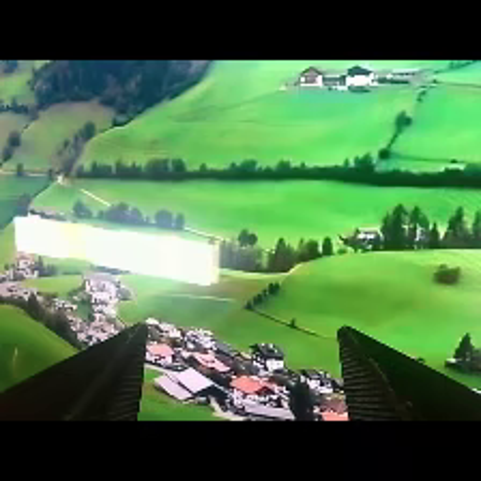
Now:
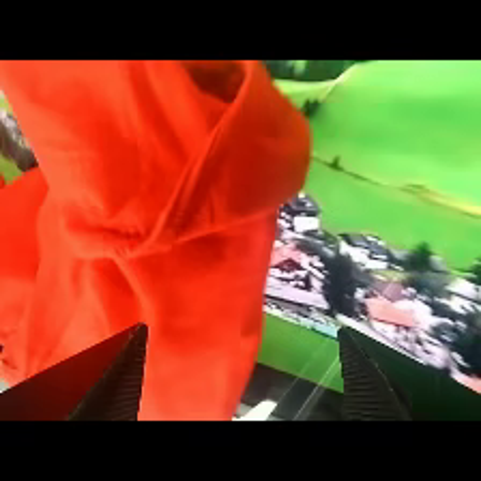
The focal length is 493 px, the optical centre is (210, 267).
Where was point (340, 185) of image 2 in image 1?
[296, 337]
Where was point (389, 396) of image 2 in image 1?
on the gripper
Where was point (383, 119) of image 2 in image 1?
[320, 296]
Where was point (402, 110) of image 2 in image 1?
[331, 291]
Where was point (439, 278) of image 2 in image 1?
hidden
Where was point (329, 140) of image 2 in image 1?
[286, 308]
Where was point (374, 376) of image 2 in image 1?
on the gripper
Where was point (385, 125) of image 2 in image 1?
[322, 300]
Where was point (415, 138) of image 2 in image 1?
[341, 309]
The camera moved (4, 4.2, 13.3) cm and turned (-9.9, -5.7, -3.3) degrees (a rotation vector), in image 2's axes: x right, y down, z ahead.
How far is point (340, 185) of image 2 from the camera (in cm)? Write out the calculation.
Match in image 1: (296, 337)
Lens distortion: small
With the camera's turn undone = (296, 337) rotated by (9.9, 5.7, 3.3) degrees = (345, 258)
Shift in y = 258 - 185 = 73 px
Pixels from centre = 258 - 267 = -9 px
Depth = (focal length * move down - pixels from centre * move ahead) / shift = (493 * 4.2 - (-9) * 13.3) / 73 = (2070.6 - (-119.7)) / 73 = 2190.3 / 73 = 30.0 cm
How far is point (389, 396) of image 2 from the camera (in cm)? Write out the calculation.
Match in image 1: it moves with the camera, so can't triangulate
Estimated depth: about 12.6 cm
